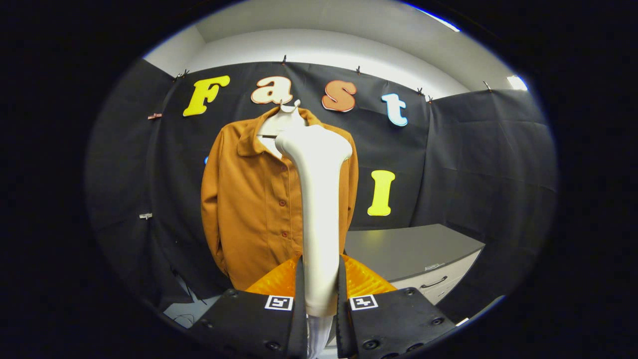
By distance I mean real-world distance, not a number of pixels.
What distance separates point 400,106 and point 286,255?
1130mm

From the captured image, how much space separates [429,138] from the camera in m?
0.93

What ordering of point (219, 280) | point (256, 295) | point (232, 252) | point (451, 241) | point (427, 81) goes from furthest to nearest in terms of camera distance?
1. point (427, 81)
2. point (219, 280)
3. point (451, 241)
4. point (232, 252)
5. point (256, 295)

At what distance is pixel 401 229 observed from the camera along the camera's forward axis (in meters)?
0.58

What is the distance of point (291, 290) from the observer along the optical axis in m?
0.08

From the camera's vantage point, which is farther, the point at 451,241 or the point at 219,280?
the point at 219,280

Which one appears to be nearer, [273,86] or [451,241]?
[451,241]

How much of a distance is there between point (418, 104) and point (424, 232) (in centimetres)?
102.9

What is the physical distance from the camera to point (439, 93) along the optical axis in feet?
3.21

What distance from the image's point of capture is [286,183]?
1.348ft

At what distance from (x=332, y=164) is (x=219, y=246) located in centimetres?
47.3

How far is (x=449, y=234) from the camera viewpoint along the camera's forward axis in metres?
0.49

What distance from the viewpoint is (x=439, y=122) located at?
2.873ft

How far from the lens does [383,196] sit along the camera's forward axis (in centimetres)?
92.7

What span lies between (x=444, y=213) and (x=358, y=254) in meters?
0.82

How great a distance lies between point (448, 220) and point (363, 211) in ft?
1.95

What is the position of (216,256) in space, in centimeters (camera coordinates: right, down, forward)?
(-33.9, 25.5, 38.8)

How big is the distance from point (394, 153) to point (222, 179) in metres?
0.91

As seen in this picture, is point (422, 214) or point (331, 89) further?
point (422, 214)

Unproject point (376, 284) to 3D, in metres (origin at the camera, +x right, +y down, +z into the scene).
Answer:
(0.034, 0.073, 0.083)

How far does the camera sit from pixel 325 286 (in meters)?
0.10

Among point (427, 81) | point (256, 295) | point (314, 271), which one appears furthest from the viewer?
point (427, 81)

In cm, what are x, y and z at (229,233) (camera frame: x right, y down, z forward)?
(-25.5, 14.6, 37.1)
